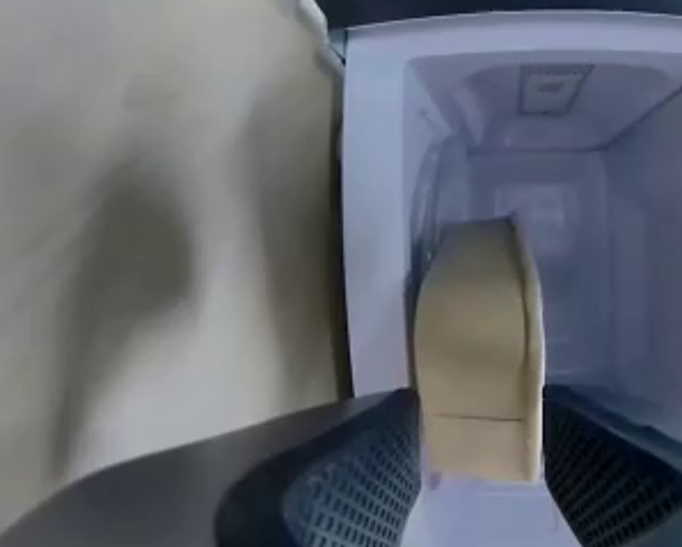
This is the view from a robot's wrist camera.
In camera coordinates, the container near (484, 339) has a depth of 107 millimeters.
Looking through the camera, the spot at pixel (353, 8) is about 130 millimeters away.
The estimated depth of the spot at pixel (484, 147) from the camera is 346 millimeters.
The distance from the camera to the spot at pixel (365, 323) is 175 millimeters.
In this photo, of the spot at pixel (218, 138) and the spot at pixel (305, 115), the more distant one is the spot at pixel (305, 115).
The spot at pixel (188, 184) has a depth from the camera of 114 millimeters.
